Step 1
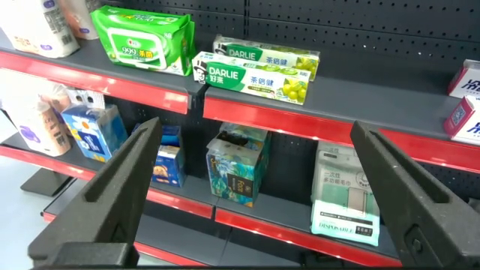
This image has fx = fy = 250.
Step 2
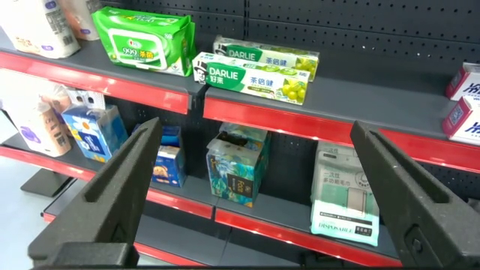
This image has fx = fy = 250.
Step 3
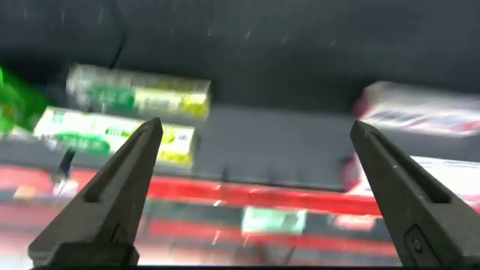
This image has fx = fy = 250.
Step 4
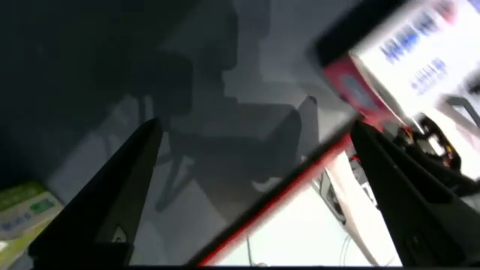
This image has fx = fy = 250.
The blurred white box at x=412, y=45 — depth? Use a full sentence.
The camera is separated from the blurred white box at x=412, y=45 by 11.3cm.
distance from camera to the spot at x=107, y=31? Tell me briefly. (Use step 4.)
The depth at the spot at x=107, y=31 is 17.8cm.
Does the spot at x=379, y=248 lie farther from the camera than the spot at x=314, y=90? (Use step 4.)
Yes
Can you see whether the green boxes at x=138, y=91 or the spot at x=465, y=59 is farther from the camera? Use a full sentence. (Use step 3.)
Given the green boxes at x=138, y=91 and the spot at x=465, y=59, the farther one from the lens is the spot at x=465, y=59.
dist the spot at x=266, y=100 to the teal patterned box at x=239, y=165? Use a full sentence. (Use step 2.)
The direct distance between the spot at x=266, y=100 and the teal patterned box at x=239, y=165 works out to 21.2cm.
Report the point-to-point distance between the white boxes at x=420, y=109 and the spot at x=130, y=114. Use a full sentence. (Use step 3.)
The real-world distance between the white boxes at x=420, y=109 and the spot at x=130, y=114 is approximately 44.7cm.
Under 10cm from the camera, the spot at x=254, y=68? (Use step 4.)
No
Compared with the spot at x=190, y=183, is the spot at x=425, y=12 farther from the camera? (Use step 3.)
Yes
